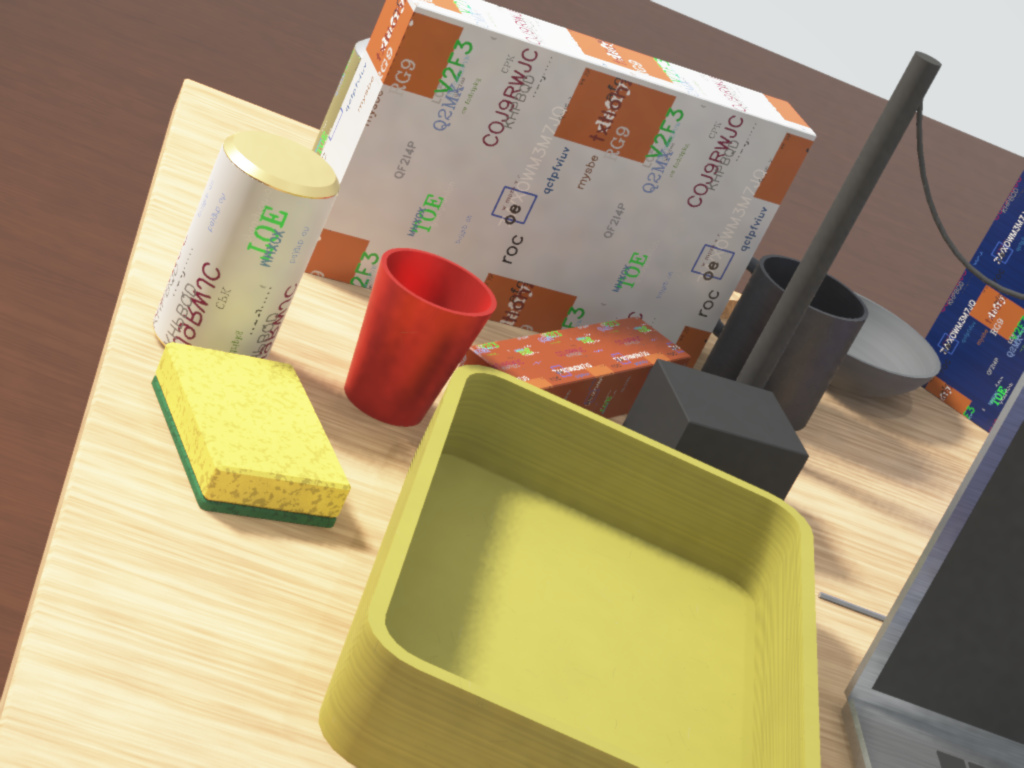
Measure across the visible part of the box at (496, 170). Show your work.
True span ~ 29.2 cm
Endpoints: (337, 118), (752, 254)
Apparent span = sqrt((752 - 337)**2 + (254 - 118)**2) = 437 px
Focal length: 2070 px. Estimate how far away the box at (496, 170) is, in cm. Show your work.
Distance from the camera = focal length * true span / apparent span = 2070 * 29.2 / 437 = 138.3 cm
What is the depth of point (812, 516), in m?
1.296
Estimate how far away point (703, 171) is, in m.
1.326
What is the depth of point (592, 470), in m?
1.155
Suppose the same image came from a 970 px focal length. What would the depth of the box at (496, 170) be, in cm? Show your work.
Distance from the camera = focal length * true span / apparent span = 970 * 29.2 / 437 = 64.8 cm
